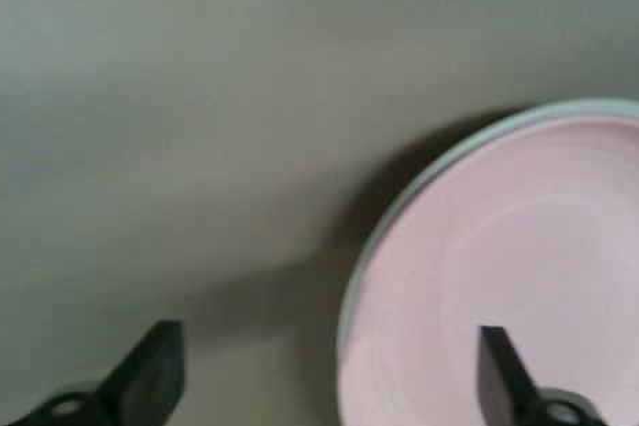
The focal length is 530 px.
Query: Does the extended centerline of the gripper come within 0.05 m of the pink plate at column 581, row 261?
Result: No
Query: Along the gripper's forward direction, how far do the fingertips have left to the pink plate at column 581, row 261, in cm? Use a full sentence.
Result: Looking down the gripper's axis, the fingertips are behind the pink plate at column 581, row 261 by 6.2 cm.
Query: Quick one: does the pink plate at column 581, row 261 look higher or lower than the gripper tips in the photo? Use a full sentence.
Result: In the photo, the pink plate at column 581, row 261 appears higher than the gripper tips.
